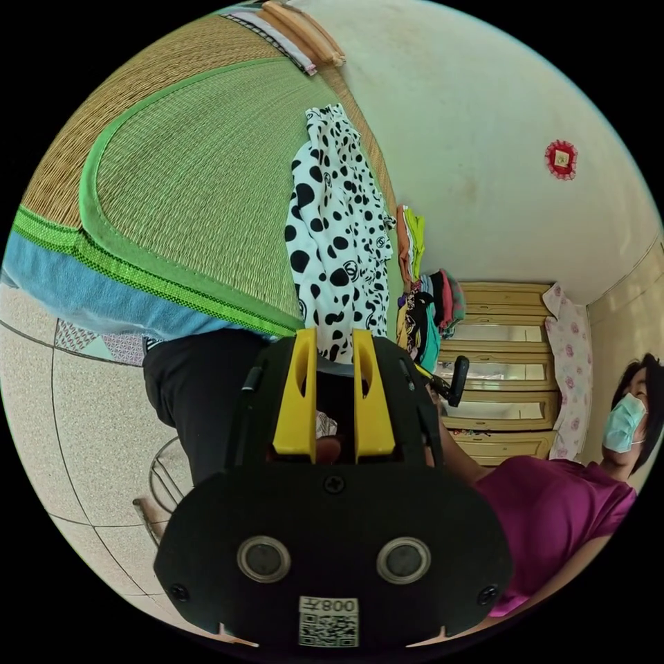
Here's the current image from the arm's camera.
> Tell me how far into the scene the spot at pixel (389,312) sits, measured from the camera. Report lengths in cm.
Approximately 67.5 centimeters.
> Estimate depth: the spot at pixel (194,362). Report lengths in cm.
It's 13.6 centimeters away.
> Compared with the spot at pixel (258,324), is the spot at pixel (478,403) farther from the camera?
Yes
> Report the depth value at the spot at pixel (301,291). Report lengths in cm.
I'd estimate 20.2 centimeters.
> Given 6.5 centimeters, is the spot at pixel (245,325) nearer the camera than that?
No
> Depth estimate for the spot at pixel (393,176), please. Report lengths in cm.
71.7 centimeters or so.
